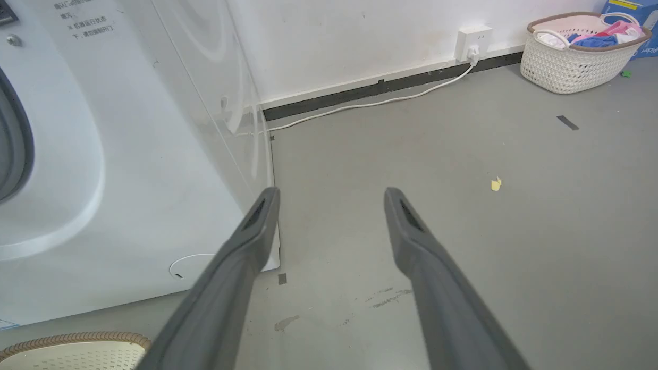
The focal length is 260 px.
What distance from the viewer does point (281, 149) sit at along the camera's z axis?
0.770 metres

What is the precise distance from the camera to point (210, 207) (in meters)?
0.328

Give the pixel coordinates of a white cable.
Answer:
[369, 103]

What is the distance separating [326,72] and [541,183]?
632mm

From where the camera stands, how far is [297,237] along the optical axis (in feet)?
1.860

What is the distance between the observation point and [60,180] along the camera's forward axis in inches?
10.79

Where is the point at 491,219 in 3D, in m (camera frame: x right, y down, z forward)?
(0.335, 0.071, 0.538)

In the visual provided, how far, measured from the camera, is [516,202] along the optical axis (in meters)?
0.554

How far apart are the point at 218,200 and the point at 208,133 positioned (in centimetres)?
8.7

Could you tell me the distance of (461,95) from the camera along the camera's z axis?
0.819 m

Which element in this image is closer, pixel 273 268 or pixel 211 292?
pixel 211 292

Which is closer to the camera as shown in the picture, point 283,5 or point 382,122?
point 283,5

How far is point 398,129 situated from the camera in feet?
2.462

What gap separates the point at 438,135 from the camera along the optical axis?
717 mm

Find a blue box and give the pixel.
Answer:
[642, 13]

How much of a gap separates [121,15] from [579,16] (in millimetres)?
1199

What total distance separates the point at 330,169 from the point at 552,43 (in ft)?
2.339

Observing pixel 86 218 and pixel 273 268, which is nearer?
pixel 86 218

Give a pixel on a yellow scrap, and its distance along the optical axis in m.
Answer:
(496, 184), 0.591 m

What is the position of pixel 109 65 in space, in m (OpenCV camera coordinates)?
(-0.169, -0.092, 0.190)
